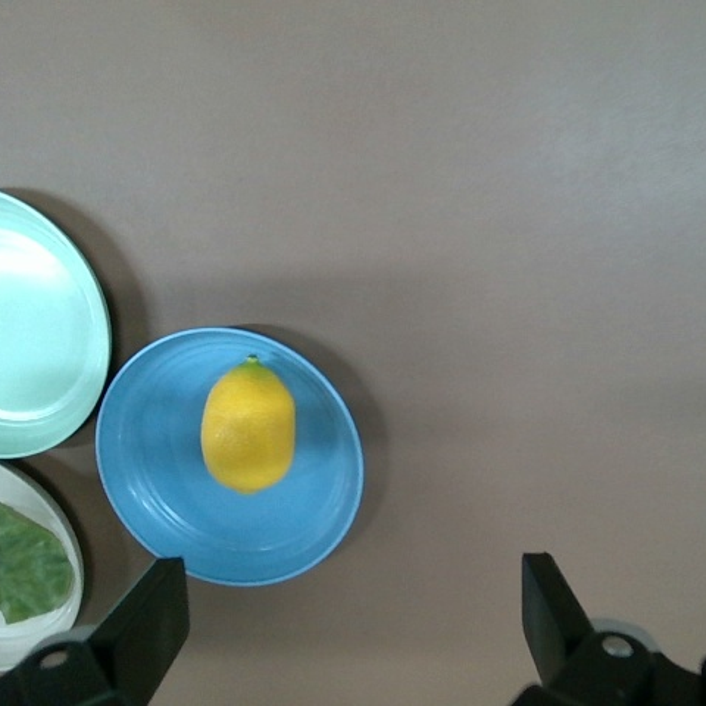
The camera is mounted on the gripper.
Query: Which is farther from the robot gripper's fingertips: the blue plate located at (x=264, y=537), or the lemon?
a. the blue plate
b. the lemon
Result: a. the blue plate
Query: is the lettuce leaf left or right of the lemon in this picture?
a. left
b. right
Result: a. left
Query: Moving the lemon toward the lettuce leaf: up or down, as seen in the picture?
a. down
b. up
Result: a. down
